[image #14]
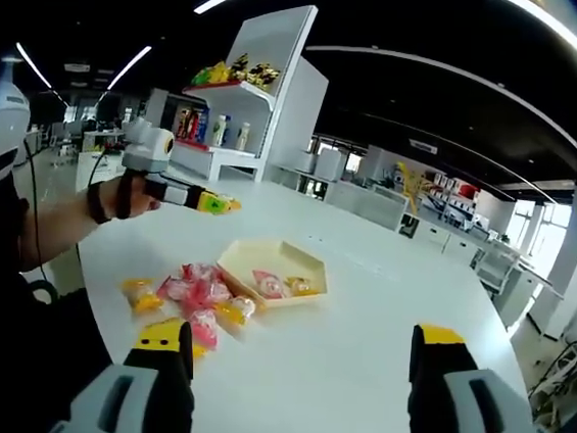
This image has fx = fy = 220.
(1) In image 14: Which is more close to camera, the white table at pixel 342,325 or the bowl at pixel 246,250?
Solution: white table
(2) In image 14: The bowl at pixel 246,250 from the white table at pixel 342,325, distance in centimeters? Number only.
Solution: 24.5
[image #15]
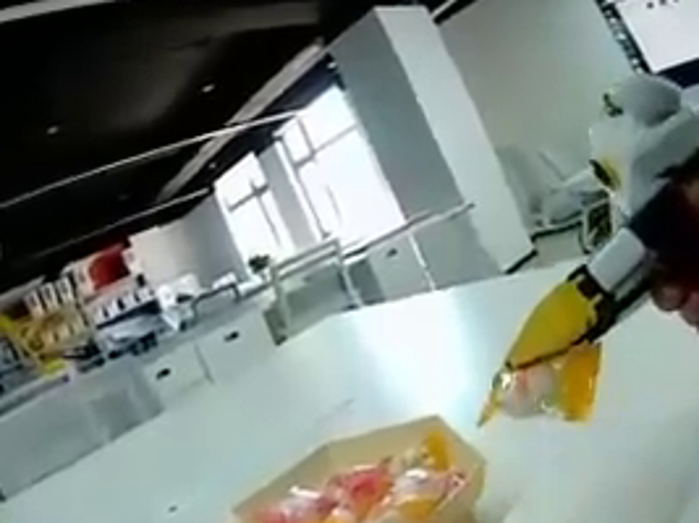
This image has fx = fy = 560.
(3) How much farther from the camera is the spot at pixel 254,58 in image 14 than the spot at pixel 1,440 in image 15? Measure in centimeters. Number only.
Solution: 24.1
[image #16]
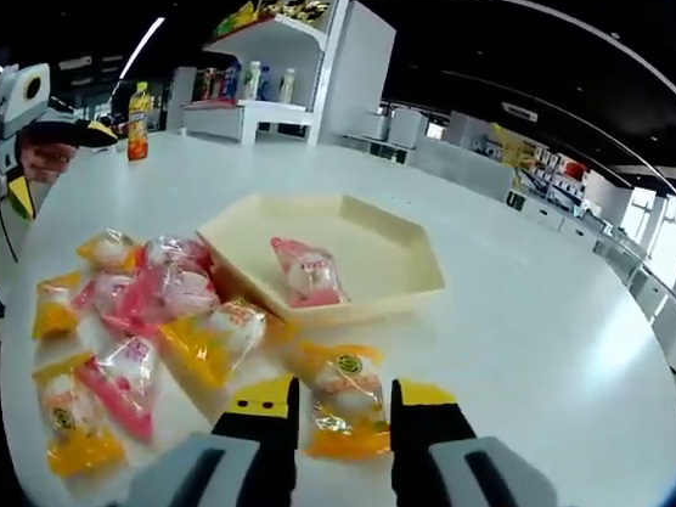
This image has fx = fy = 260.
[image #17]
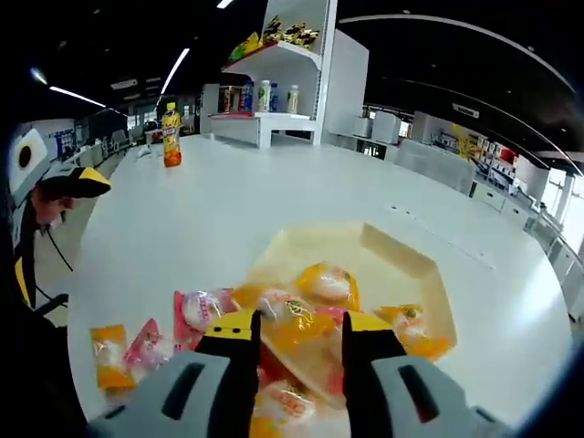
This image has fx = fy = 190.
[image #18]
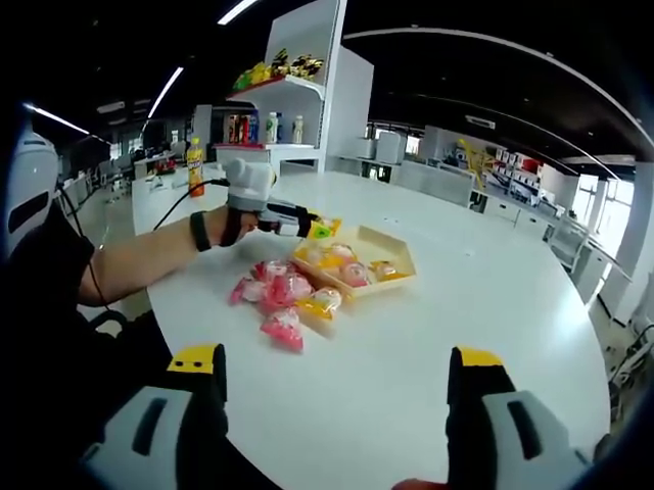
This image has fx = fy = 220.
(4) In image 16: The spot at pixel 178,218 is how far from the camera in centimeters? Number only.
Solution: 25.6
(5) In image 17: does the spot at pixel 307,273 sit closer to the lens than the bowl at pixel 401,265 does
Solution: Yep.
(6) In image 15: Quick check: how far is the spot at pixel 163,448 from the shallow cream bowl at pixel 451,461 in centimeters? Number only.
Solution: 61.7
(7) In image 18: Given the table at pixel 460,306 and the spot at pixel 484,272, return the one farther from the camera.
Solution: spot at pixel 484,272
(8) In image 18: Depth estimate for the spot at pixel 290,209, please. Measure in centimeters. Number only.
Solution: 35.0
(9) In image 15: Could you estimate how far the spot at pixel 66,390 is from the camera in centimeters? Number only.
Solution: 109.2
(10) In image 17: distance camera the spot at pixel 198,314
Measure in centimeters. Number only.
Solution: 12.4
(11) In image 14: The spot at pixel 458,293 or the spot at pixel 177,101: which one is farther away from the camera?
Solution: spot at pixel 177,101
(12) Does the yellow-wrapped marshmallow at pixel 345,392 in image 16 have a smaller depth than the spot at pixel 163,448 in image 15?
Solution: Yep.
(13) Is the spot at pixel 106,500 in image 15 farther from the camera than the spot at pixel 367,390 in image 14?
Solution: Yep.
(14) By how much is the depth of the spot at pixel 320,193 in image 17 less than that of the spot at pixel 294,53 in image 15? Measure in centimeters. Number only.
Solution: 440.0
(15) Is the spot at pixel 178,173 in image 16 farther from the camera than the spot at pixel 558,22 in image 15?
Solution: Nope.
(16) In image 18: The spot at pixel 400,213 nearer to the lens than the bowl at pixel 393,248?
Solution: Nope.
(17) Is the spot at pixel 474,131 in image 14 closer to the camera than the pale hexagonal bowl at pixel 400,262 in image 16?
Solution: Nope.
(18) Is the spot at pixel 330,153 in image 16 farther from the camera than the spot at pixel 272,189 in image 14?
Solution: Nope.
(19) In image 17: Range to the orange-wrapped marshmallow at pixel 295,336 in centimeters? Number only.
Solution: 10.8
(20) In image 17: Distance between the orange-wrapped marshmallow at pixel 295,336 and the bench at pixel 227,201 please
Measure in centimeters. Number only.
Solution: 28.7
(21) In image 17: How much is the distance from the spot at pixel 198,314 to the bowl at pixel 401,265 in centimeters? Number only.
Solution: 22.2
